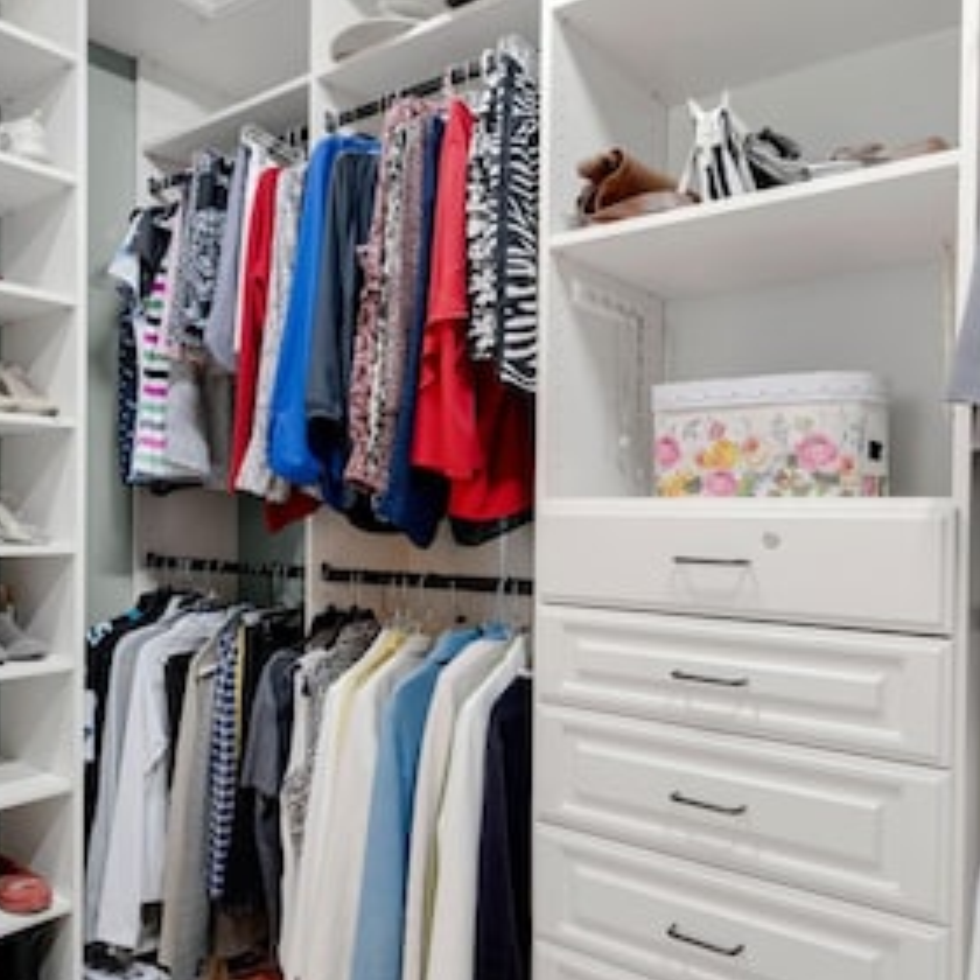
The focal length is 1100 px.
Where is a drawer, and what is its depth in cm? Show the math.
Location: (750, 677)
Edges: (537, 649), (943, 705)
Size in pixels = sqrt((943 - 537)^2 + (705 - 649)^2) = 410 px
Real size: about 54.9 cm
Depth = focal length * real size / size in pixels = 1100 * 54.9 / 410 = 147.3 cm
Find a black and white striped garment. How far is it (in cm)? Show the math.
Location: (505, 218)
Edges: (505, 43), (505, 383)
Size in pixels = 383 - 43 = 340 px
Real size: about 54.0 cm
Depth = focal length * real size / size in pixels = 1100 * 54.0 / 340 = 174.7 cm
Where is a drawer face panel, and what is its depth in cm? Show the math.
Location: (750, 806)
Edges: (537, 754), (946, 852)
Size in pixels = sqrt((946 - 537)^2 + (852 - 754)^2) = 421 px
Real size: about 56.3 cm
Depth = focal length * real size / size in pixels = 1100 * 56.3 / 421 = 147.1 cm
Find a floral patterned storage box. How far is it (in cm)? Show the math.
Location: (771, 435)
Edges: (652, 439), (883, 432)
Size in pixels = sqrt((883 - 652)^2 + (439 - 432)^2) = 231 px
Real size: about 33.1 cm
Depth = focal length * real size / size in pixels = 1100 * 33.1 / 231 = 157.6 cm
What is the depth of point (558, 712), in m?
1.672
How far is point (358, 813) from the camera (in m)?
1.825
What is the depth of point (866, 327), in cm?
176.6
